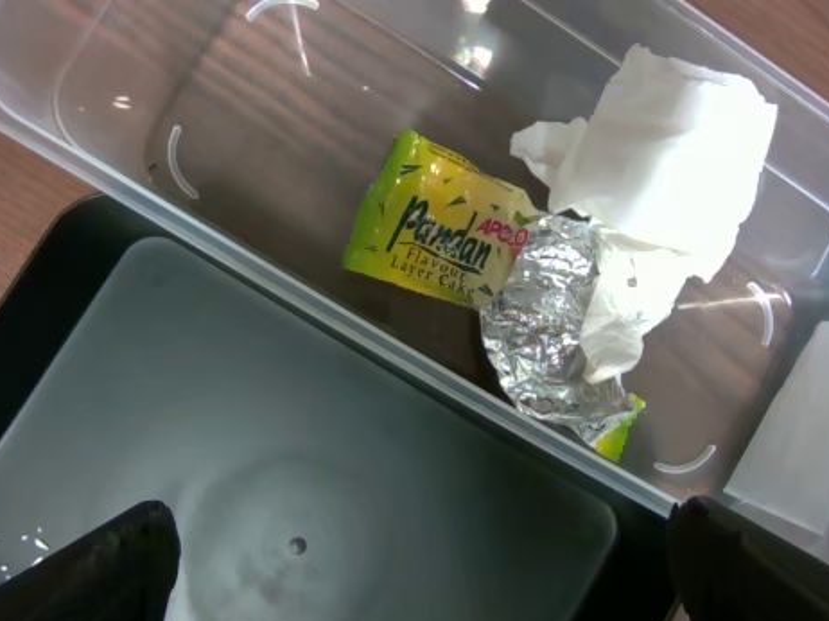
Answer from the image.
Depth reading at the white napkin @ (655, 167)? Answer: 7.8 inches.
What lateral offset separates the yellow-green wrapper @ (440, 236) from the gripper's fingertips? Answer: Right: 0.2 inches.
Whether the white napkin @ (655, 167) is to the gripper's right. Answer yes or no. Answer: Yes.
